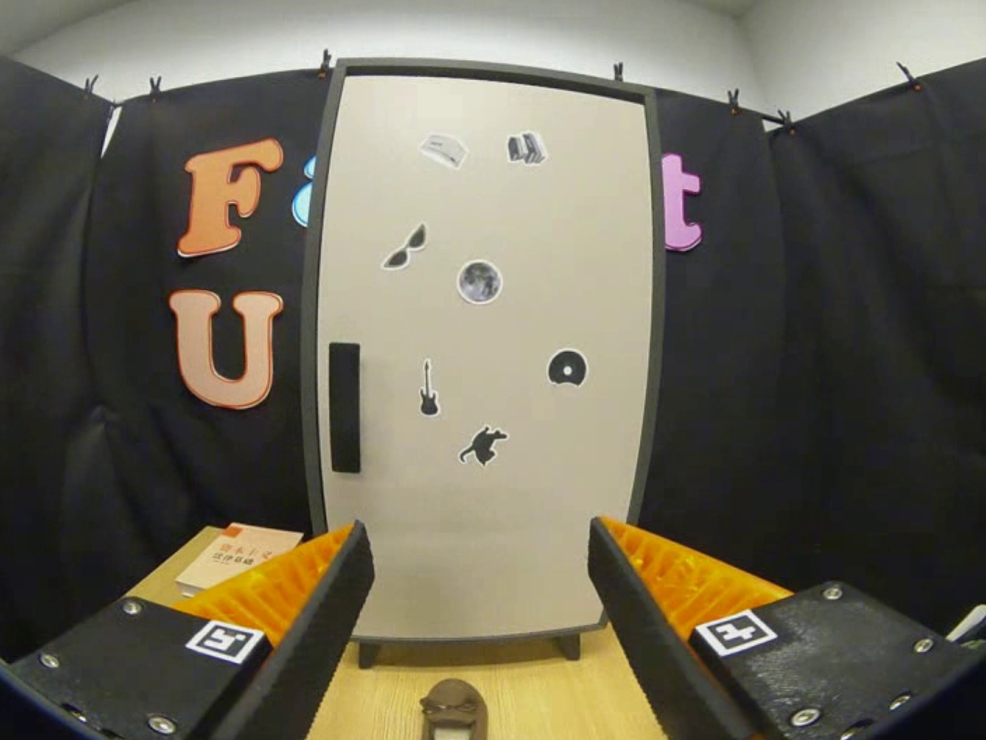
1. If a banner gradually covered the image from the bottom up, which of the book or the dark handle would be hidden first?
The book
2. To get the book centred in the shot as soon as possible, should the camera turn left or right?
Left
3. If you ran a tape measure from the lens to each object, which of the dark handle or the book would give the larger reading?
The book
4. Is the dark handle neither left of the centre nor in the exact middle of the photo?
No
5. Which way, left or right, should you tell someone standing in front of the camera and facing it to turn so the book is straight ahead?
Right
